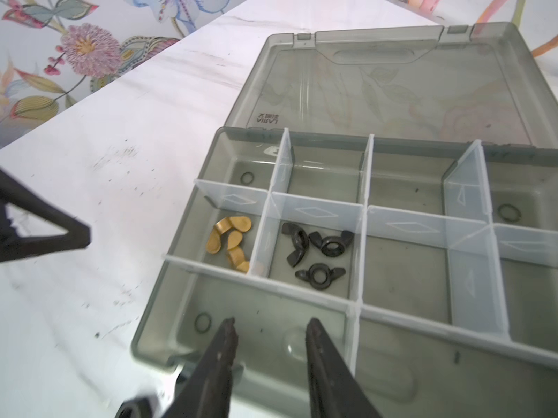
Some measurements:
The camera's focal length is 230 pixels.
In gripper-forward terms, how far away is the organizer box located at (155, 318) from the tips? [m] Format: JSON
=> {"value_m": 0.063}
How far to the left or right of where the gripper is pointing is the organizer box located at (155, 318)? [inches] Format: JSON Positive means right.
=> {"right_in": -3.4}
